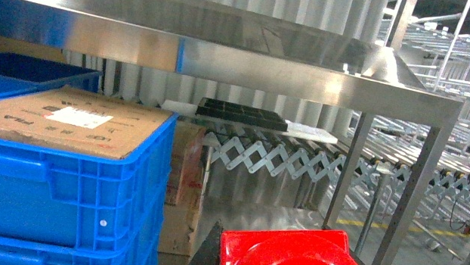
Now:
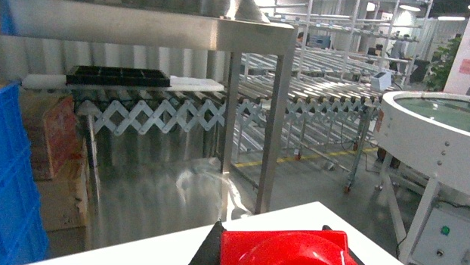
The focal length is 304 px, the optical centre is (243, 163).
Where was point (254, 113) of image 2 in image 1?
[366, 173]
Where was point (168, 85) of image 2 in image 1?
[285, 130]
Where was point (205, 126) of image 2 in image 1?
[312, 177]
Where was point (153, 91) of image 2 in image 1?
[267, 132]
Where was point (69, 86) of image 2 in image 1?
[197, 116]
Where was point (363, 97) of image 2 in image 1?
out of view
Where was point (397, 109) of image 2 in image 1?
out of view
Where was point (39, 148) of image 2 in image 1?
[174, 174]
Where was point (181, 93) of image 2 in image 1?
[295, 139]
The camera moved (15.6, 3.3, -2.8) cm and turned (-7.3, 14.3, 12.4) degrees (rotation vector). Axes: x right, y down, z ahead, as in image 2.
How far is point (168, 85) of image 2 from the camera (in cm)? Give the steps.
Match in image 1: (285, 130)
Lens distortion: small
Without the rotation = (285, 130) rotated by (7.3, -14.3, -12.4) degrees = (197, 90)
Disparity in x = 197 - 168 = 29 px
Pixels from centre = 197 - 243 = -46 px
Depth = (focal length * move right - pixels from centre * move ahead) / disparity = (304 * 15.6 - (-46) * (-2.8)) / 29 = (4742.4 - 128.8) / 29 = 4613.6 / 29 = 159.1 cm
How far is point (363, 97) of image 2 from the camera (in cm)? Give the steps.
Match in image 1: out of view, so can't triangulate
Estimated depth ≈ 218.8 cm
